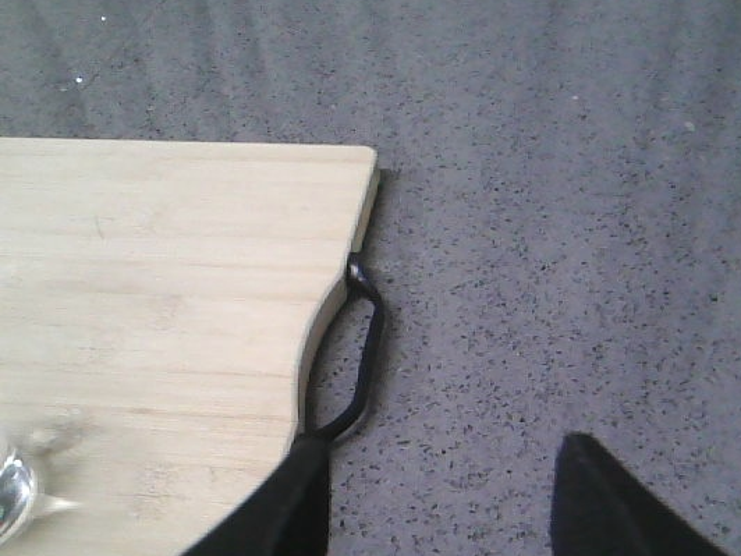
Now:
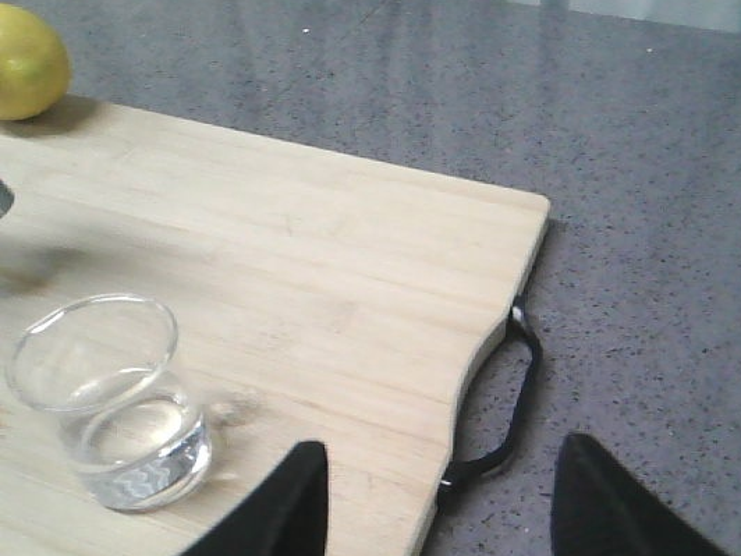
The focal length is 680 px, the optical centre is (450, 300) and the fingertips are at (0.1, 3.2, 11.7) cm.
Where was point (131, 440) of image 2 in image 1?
out of view
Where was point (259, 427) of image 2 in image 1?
[87, 446]
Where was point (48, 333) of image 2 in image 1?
out of view
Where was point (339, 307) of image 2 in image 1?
[162, 303]
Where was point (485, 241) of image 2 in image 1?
[313, 204]
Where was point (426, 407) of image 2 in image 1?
[267, 385]
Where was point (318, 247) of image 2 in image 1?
[133, 244]
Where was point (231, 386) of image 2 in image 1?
[51, 410]
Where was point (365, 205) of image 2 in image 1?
[182, 191]
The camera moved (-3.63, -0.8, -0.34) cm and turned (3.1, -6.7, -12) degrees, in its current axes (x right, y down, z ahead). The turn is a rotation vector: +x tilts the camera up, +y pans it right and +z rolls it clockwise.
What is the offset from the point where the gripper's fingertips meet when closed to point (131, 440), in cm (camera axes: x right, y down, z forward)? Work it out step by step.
In image 1: out of view, so can't triangulate
Depth ≈ 24.4 cm
Right of the camera = (x - centre x) * depth / focal length = (131 - 450) * 24.4 / 680 = -11.4 cm
Down from the camera = (y - centre y) * depth / focal length = (440 - 300) * 24.4 / 680 = 5.0 cm
Offset = (right, down, depth) - fingertips = (-11.4, 5.0, 24.4) - (0.1, 3.2, 11.7) = (-11.5, 1.8, 12.7) cm
Would the fingertips close on that exact spot? no
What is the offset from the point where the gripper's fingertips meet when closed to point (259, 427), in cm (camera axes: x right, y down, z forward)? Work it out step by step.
In image 1: (87, 446)
Lens distortion: small
With the camera's turn undone = (87, 446) rotated by (-3.1, 6.7, 12) degrees = (156, 408)
Disparity in x = 156 - 259 = -103 px
Pixels from centre = 156 - 450 = -294 px
Depth = (focal length * move right - pixels from centre * move ahead) / disparity = (680 * (-3.63) - (-294) * (-0.34)) / (-103) = (-2468.4 - 99.96) / (-103) = -2568.36 / (-103) = 24.9 cm
Right of the camera = (x - centre x) * depth / focal length = (259 - 450) * 24.9 / 680 = -7.0 cm
Down from the camera = (y - centre y) * depth / focal length = (427 - 300) * 24.9 / 680 = 4.7 cm
Offset = (right, down, depth) - fingertips = (-7.0, 4.7, 24.9) - (0.1, 3.2, 11.7) = (-7.1, 1.5, 13.2) cm
Would the fingertips close on that exact spot? no
